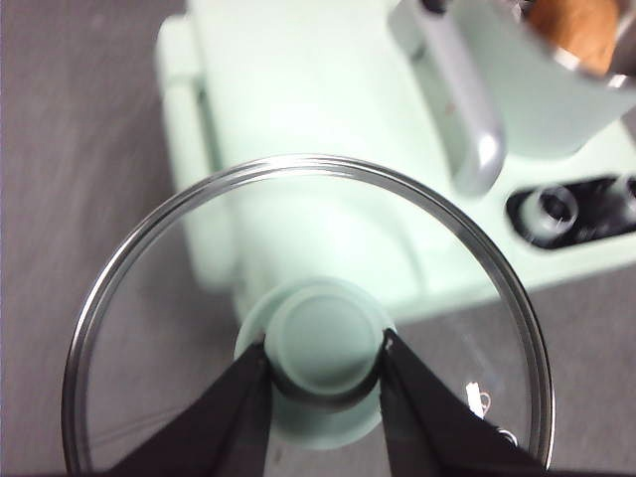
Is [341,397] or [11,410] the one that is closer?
[341,397]

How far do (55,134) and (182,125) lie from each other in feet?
0.41

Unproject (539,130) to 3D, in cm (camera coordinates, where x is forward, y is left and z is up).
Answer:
(32.2, -15.2, 7.7)

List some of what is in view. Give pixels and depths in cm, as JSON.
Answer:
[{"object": "silver handle", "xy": [462, 105], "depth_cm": 26.3}, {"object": "potato", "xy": [581, 31], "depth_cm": 29.9}]

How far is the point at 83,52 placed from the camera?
1.216ft

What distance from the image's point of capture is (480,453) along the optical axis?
7.0cm

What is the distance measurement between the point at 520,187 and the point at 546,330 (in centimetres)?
11.7

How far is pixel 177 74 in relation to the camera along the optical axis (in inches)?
11.30

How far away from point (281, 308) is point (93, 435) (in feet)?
0.27

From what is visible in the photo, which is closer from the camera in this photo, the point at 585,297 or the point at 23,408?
the point at 23,408

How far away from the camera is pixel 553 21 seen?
312 millimetres

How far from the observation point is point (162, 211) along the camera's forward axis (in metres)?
0.16

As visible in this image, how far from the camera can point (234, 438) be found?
0.08 meters

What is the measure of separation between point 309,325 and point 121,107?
1.042 ft

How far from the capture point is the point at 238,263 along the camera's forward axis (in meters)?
0.18

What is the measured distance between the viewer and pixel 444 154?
0.940 ft

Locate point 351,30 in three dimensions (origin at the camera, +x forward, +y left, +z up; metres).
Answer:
(0.321, -0.018, 0.148)

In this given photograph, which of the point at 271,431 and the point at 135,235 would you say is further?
the point at 135,235
